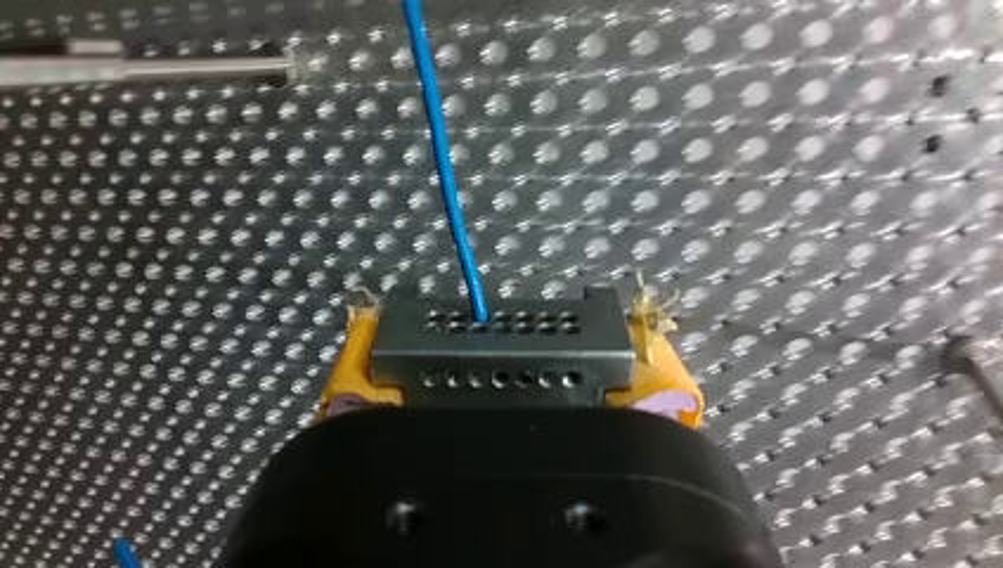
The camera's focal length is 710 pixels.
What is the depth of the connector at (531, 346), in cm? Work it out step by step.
Real size ≈ 4.3 cm
Edge pixels: (372, 346), (632, 346)
Apparent size = 632 - 372 = 260 px
Depth = focal length * real size / apparent size = 710 * 4.3 / 260 = 11.7 cm
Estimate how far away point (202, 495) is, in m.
0.425
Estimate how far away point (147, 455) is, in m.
0.425
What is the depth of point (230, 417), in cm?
39.4
